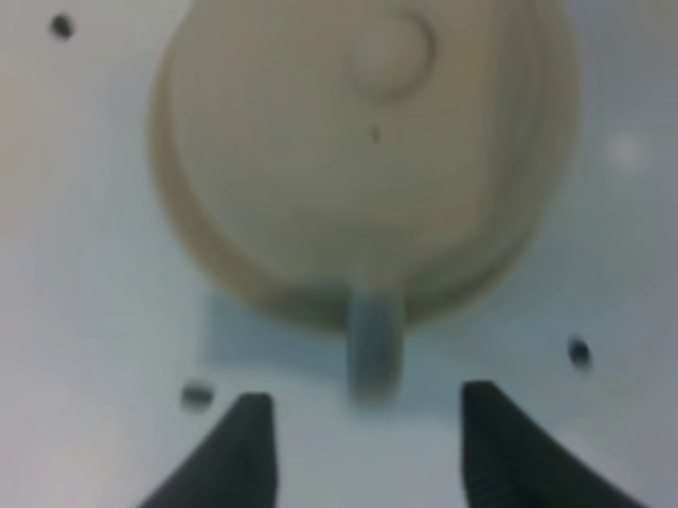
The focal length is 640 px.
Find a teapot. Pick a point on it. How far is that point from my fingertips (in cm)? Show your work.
Where the fingertips would meet: at (354, 415), depth ~ 12.0 cm
Teapot: at (367, 158), depth ~ 19.7 cm
Forward = object depth - fingertip depth = 19.7 - 12.0 = 7.7 cm
Right of the fingertips ~ 0.5 cm
Down from the fingertips ~ -5.9 cm
Distance = sqrt(forward**2 + right**2 + down**2) = sqrt(7.7**2 + 0.5**2 + (-5.9)**2) = 9.7 cm
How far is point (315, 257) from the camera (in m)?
0.196
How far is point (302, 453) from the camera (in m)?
0.196
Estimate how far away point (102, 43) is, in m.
0.190
